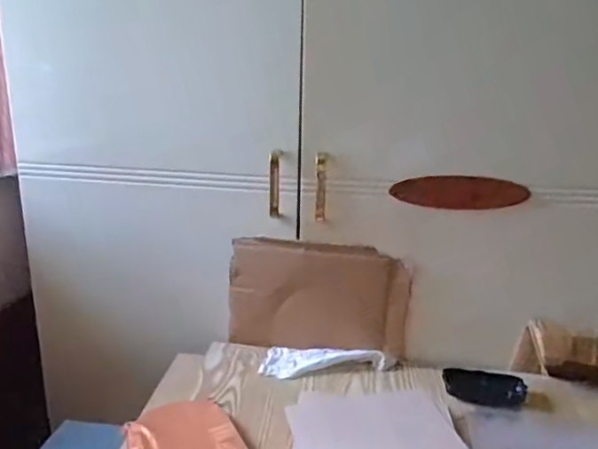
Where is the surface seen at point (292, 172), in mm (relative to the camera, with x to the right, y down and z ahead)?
(-10, -79, 823)

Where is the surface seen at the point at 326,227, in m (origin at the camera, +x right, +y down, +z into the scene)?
(0.042, 0.005, 0.803)

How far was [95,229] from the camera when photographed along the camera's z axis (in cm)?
96.6

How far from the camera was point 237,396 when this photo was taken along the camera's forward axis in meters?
0.749

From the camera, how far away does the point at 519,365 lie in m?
0.840

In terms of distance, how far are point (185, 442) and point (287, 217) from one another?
0.338 metres

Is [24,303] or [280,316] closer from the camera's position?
[280,316]

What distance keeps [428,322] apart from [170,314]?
47.1cm

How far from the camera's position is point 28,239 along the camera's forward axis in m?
0.937

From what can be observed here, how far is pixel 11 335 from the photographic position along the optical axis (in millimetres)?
1028

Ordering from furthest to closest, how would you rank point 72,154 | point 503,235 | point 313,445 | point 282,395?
point 72,154, point 503,235, point 282,395, point 313,445

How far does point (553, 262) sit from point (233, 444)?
21.22 inches

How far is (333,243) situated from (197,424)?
1.039ft

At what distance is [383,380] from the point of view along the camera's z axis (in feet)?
2.632

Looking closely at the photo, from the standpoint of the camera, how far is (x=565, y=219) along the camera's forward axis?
80.6cm

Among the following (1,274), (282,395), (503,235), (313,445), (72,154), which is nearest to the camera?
(313,445)

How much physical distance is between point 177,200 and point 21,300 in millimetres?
381

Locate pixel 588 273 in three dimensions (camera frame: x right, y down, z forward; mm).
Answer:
(435, 74, 811)

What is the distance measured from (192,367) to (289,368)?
0.147 m

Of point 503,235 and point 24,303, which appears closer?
point 503,235

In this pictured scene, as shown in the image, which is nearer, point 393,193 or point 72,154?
point 393,193

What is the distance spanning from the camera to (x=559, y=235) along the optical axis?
815mm

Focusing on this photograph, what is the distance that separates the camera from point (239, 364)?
2.694 feet
